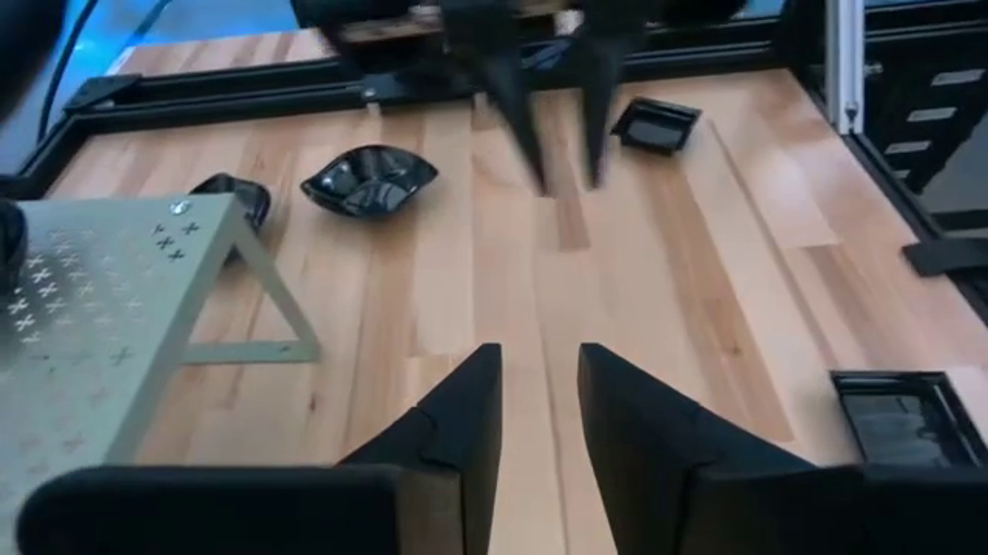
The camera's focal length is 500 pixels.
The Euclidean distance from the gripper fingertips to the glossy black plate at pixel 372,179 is 0.34 meters.
